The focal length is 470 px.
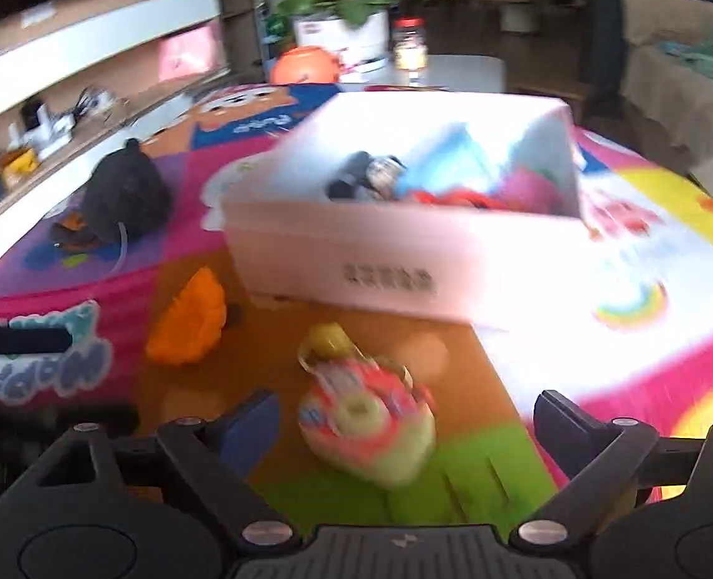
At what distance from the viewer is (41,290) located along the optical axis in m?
0.325

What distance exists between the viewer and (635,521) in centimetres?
5.2

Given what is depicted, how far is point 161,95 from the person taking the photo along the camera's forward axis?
6.546 feet

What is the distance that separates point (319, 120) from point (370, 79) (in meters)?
0.848

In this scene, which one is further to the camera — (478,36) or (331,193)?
(478,36)

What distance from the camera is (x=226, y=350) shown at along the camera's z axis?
0.836ft

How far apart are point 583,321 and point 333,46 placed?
1091 millimetres

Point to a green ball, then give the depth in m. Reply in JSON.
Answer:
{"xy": [327, 341], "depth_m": 0.232}

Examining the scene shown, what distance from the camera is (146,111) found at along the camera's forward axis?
1873mm

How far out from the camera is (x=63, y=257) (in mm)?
356

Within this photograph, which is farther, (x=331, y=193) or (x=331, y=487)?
(x=331, y=193)

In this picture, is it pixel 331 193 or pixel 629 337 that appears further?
pixel 331 193

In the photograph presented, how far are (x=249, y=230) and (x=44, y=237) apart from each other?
278 mm

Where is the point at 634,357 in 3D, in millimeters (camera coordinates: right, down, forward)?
(141, 36, 207)

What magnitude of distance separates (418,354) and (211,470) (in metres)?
0.170

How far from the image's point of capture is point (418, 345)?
240mm

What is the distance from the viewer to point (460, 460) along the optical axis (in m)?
0.185

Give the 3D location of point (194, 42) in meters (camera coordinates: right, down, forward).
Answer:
(-0.883, -1.283, 2.110)

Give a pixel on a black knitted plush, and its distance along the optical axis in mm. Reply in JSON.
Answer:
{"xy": [127, 193], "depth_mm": 336}
